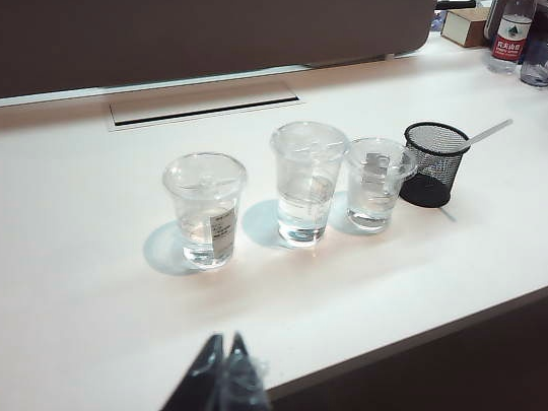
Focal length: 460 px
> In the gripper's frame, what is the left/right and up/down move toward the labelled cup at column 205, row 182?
6.9 cm to the left and 18.5 cm down
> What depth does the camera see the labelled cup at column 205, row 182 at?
about 51.7 cm
